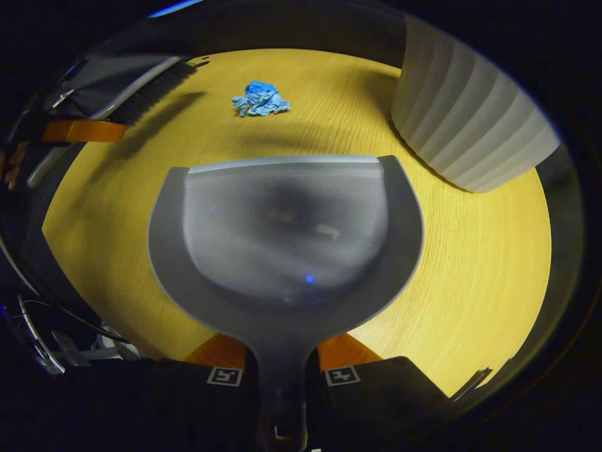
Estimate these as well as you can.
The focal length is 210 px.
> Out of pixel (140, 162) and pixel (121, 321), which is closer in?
pixel (121, 321)
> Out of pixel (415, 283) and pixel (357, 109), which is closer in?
pixel (415, 283)
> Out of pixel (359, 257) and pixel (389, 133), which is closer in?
pixel (359, 257)
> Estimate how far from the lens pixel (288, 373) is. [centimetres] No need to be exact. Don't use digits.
eight centimetres
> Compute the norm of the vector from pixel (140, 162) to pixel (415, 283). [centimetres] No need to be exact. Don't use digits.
thirty-seven centimetres
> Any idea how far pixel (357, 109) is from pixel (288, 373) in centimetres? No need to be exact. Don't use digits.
thirty-one centimetres
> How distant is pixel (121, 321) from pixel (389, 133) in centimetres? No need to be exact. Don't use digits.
forty-three centimetres
